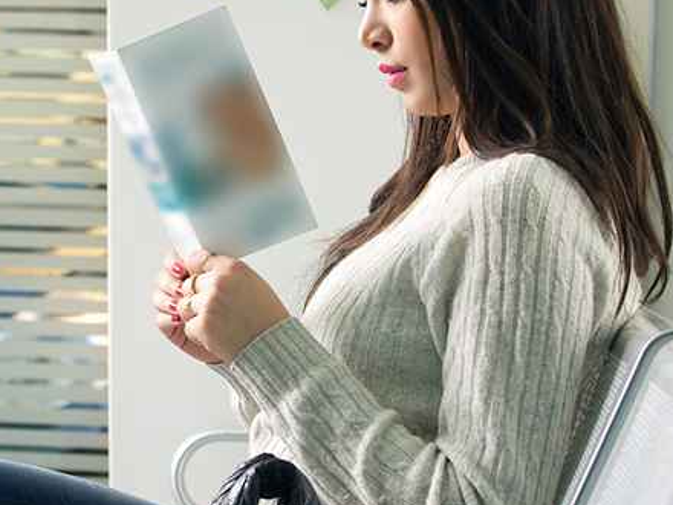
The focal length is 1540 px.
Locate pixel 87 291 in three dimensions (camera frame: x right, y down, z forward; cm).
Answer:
(-48, 8, 296)

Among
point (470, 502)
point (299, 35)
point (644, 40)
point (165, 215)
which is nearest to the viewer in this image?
point (470, 502)

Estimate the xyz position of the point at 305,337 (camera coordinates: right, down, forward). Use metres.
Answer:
(-0.03, 0.07, 1.36)

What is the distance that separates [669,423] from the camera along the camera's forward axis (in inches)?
41.1

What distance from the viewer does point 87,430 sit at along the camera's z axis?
297cm

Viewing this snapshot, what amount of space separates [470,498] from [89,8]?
1.89 m

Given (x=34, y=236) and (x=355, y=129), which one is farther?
(x=34, y=236)

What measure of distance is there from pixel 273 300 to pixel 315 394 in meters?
0.10

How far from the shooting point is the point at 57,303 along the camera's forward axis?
2.96 metres

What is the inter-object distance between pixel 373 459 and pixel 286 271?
3.13ft

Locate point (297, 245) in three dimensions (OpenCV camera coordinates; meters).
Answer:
(-0.06, -0.01, 2.24)

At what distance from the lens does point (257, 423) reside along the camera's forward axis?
5.19 feet

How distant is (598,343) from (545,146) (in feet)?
0.60

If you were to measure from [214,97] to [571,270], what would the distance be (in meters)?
0.38

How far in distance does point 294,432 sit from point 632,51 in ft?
4.20

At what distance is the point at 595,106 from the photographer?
145 cm

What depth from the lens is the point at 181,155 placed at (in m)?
1.46

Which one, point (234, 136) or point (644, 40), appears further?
point (644, 40)

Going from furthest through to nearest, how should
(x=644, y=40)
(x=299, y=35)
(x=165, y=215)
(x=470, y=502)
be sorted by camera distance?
(x=644, y=40) > (x=299, y=35) > (x=165, y=215) > (x=470, y=502)

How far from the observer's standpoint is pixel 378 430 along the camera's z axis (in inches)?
51.7

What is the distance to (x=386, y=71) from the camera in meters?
1.56

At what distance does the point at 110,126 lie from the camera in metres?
2.15

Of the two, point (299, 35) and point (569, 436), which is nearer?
point (569, 436)
